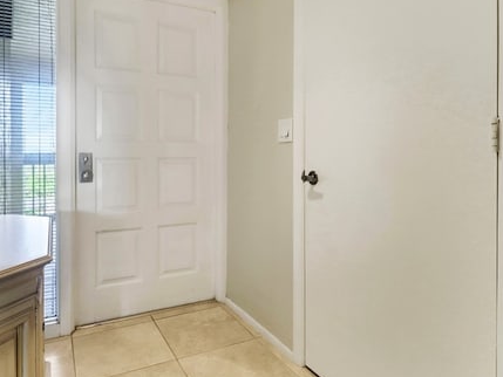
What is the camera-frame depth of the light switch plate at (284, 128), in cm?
189.5
